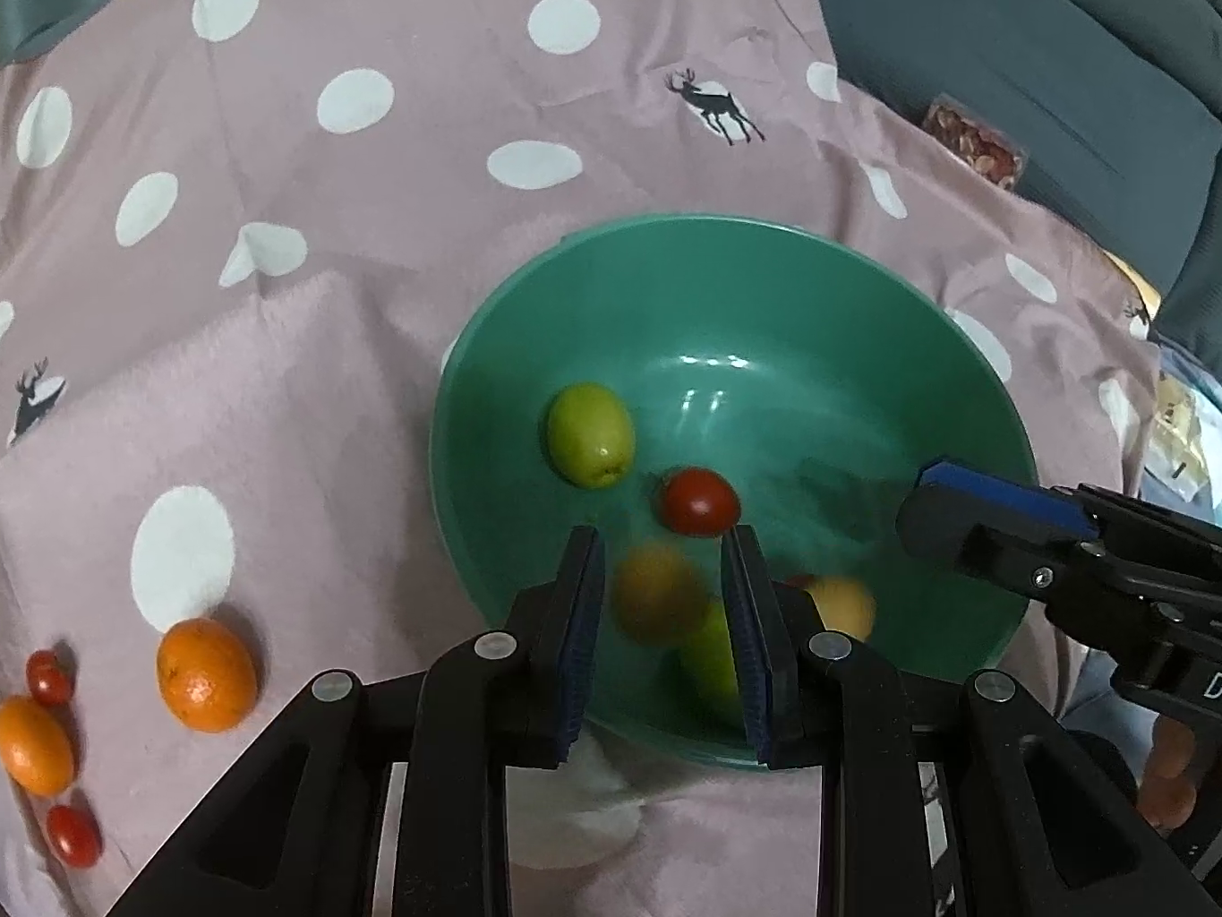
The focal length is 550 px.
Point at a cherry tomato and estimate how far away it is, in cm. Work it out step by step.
Location: (698, 501)
Endpoints: (658, 502), (739, 502)
Size in pixels = 739 - 658 = 81 px
Physical size ≈ 3.2 cm
Distance = focal length * physical size / size in pixels = 550 * 3.2 / 81 = 21.7 cm
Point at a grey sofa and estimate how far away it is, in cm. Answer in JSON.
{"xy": [1074, 38], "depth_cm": 45.0}
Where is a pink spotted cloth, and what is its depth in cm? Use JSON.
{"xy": [403, 101], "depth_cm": 37.6}
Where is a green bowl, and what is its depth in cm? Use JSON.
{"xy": [850, 289], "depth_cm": 23.1}
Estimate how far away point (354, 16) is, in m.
0.35
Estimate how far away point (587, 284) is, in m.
0.22
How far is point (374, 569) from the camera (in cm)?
17.2
